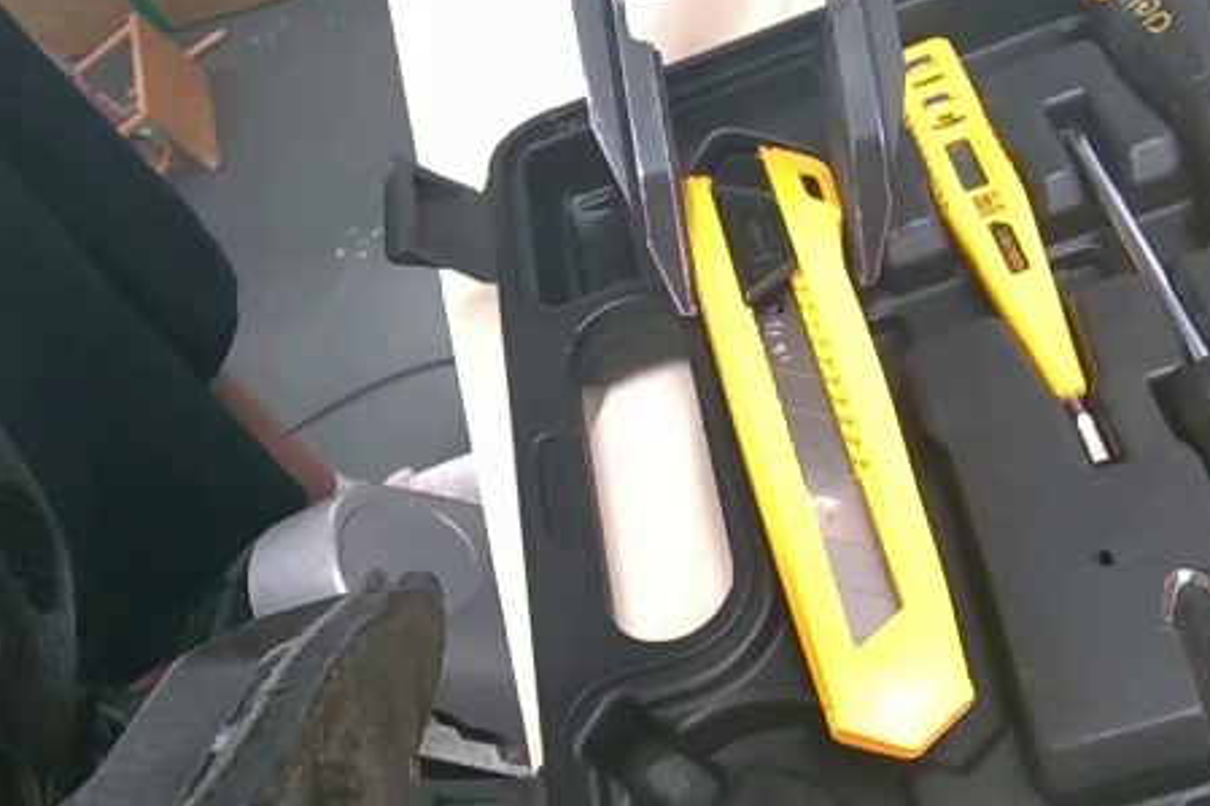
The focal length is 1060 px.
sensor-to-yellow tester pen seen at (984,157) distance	23 cm
